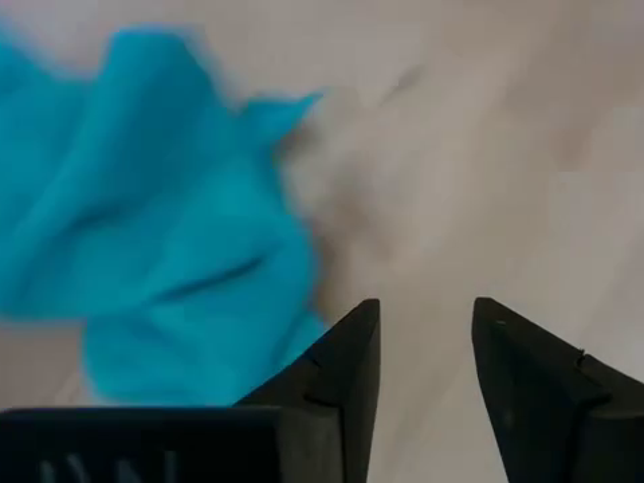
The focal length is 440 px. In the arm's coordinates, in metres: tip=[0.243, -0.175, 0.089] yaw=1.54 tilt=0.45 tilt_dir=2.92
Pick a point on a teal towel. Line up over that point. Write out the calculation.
Teal towel: pixel (125, 228)
Where the gripper would land: (383, 305)
Gap right in the picture ≈ -0.115 m
Gap up in the picture ≈ 0.034 m
Picture right, in the arm's axes = (cos(yaw), sin(yaw)) = (cos(1.54), sin(1.54)) = (0.031, 1.000)
Picture up, in the arm's axes = (-sin(yaw), cos(yaw)) = (-1.000, 0.031)
Move = gap right × picture right + gap up × picture up = -0.115 × (0.031, 1.000) + 0.034 × (-1.000, 0.031) = (-0.038, -0.114) m
Target = tip + move = (0.243, -0.175) + (-0.038, -0.114) = (0.205, -0.289) m
Distance to move = √((-0.038)² + (-0.114)²) = 0.120 m
Lined up to begin with (within 0.02 m)? 0.120 ≥ 0.02, so no
